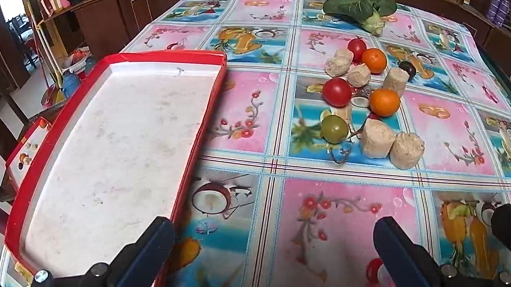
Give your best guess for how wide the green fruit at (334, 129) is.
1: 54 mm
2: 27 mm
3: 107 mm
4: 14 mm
2
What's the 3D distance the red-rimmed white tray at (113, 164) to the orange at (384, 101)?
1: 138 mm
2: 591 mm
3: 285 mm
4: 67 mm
3
